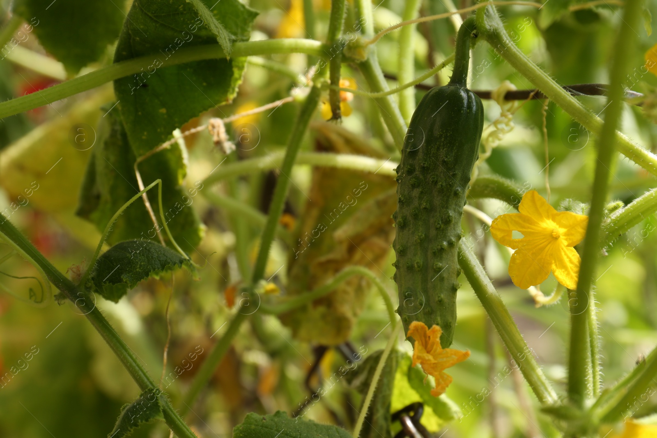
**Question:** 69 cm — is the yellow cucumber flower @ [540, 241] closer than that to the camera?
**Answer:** yes

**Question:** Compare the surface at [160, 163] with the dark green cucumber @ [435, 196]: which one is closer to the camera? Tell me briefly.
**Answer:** the dark green cucumber @ [435, 196]

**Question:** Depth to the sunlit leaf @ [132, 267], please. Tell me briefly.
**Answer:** 29.9 cm.

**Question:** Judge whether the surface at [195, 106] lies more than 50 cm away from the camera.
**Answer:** no

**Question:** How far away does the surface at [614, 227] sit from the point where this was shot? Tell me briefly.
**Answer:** The camera is 30.6 cm from the surface at [614, 227].

